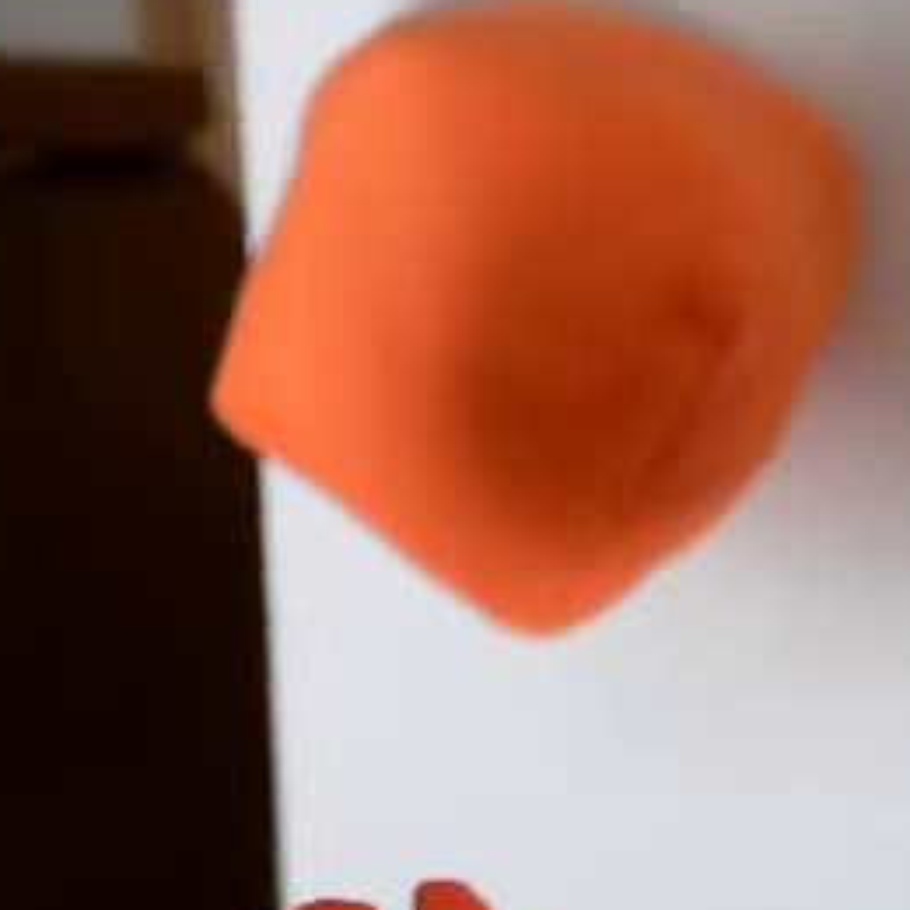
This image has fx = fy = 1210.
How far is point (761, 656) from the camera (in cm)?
19.7
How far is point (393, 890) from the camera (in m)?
0.243
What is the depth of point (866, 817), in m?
0.192
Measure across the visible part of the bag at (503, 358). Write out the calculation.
Real size ~ 8.6 cm
Edges: (407, 559), (664, 27)
Size in the image = sqrt((664 - 407)**2 + (559 - 27)**2) = 591 px
